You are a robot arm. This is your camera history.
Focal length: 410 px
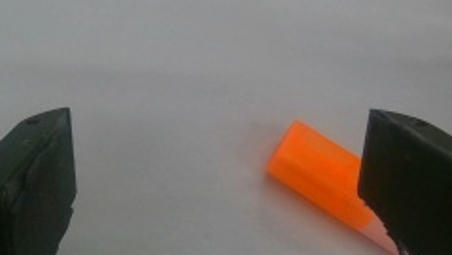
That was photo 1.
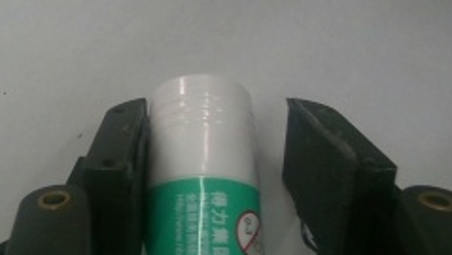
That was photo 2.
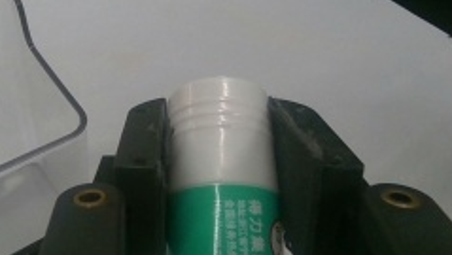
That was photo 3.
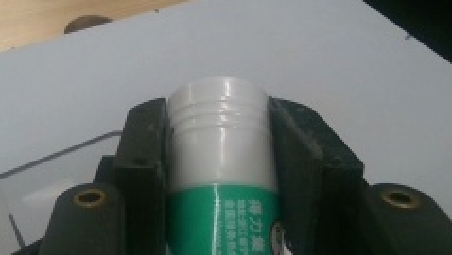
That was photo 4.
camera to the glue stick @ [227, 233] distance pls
About 8.2 cm
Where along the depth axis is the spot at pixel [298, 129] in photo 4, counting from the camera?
About 8.9 cm
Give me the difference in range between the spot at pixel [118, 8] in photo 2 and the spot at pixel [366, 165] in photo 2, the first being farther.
About 6.5 cm
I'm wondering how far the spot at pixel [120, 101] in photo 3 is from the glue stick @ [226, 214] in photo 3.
About 17.2 cm
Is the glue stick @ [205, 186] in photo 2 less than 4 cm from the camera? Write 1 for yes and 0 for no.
0
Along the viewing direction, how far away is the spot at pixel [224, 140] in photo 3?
About 9.2 cm
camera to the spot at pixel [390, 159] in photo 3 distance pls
About 25.8 cm
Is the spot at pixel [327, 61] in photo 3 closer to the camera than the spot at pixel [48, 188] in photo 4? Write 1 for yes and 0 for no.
0
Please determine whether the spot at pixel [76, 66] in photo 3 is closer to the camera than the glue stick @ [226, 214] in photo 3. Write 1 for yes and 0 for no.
0
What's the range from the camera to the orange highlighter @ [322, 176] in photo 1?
About 15.2 cm
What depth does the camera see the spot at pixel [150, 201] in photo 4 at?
About 7.6 cm
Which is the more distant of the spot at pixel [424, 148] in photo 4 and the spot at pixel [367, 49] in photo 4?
The spot at pixel [367, 49] in photo 4
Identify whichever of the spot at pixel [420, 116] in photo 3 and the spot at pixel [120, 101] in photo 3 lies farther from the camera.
The spot at pixel [420, 116] in photo 3
